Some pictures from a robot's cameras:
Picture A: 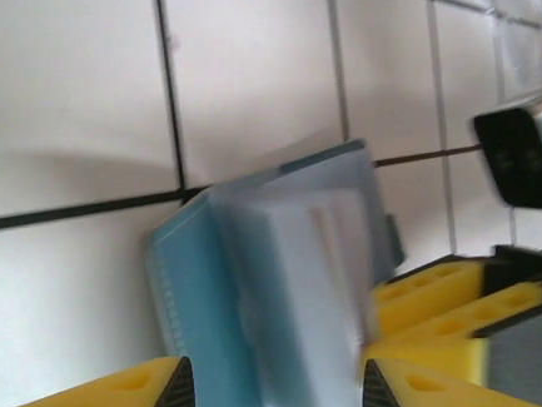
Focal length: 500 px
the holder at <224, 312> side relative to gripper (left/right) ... left
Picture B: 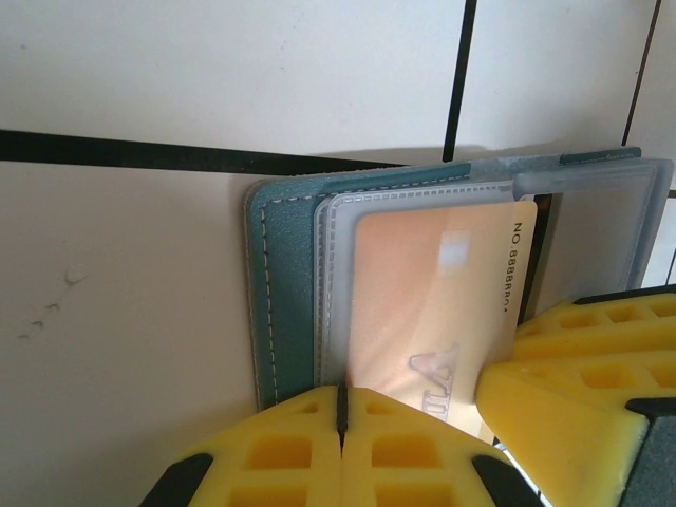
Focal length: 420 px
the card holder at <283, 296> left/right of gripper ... left
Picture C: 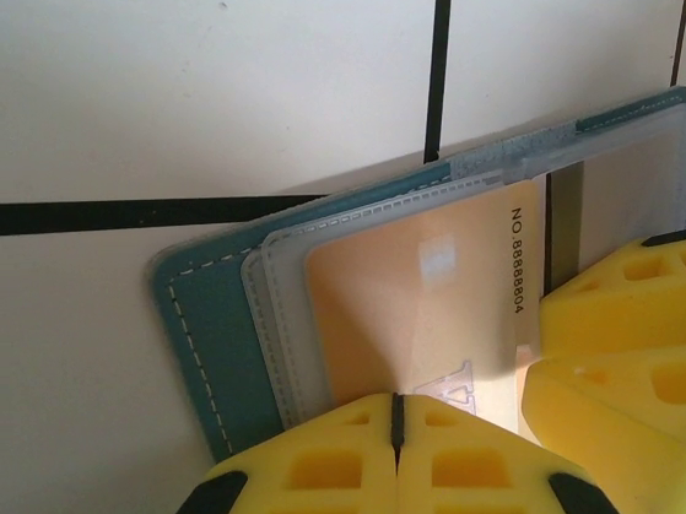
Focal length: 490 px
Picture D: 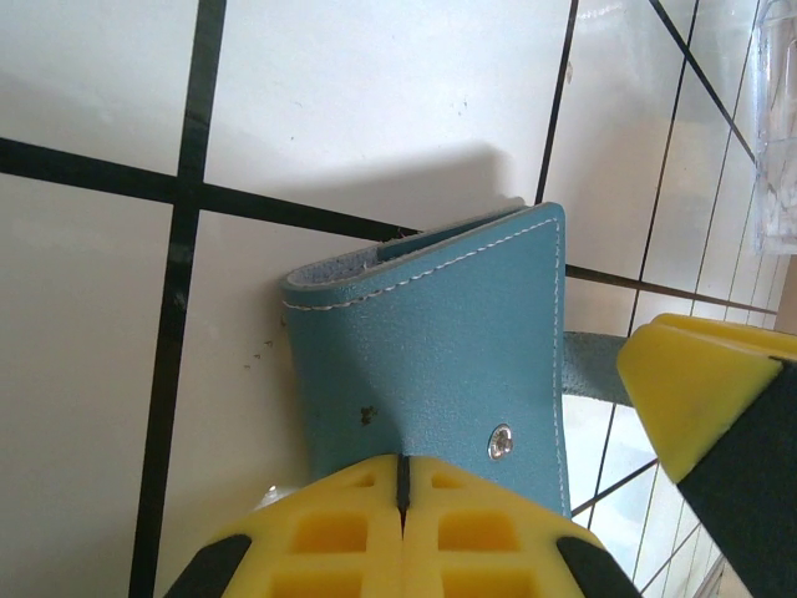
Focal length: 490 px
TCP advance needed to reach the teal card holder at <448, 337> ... 0.5 inches
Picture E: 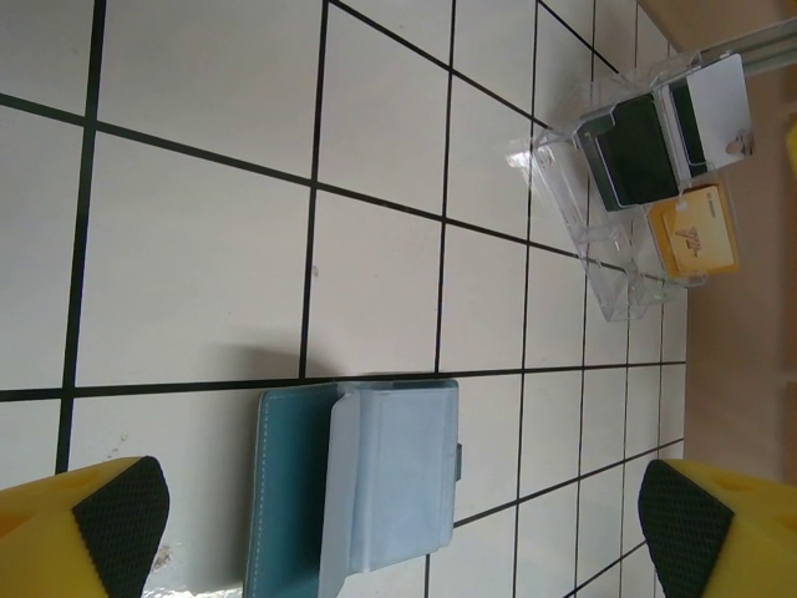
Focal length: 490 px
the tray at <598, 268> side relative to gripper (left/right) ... right
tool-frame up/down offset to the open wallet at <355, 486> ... 5.0 inches down
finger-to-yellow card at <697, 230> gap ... 17.3 inches
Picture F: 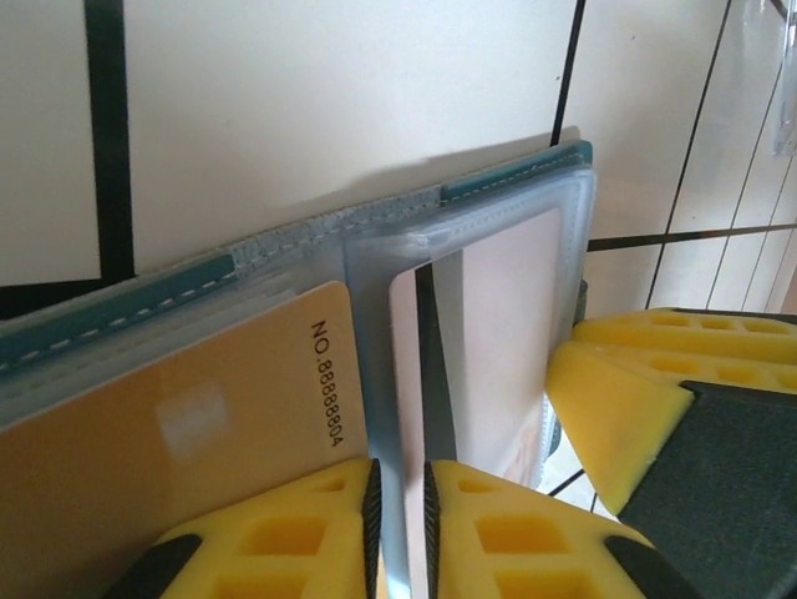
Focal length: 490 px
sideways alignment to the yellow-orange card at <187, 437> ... 1.1 inches left
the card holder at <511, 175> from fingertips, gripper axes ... 1.0 inches right / 1.9 inches up / 1.8 inches forward
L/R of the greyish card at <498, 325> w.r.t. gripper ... right
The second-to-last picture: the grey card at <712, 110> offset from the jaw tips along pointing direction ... 13.5 inches
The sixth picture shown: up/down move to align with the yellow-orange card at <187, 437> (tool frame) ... 1.1 inches up
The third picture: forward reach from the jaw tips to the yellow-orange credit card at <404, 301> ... 0.4 inches
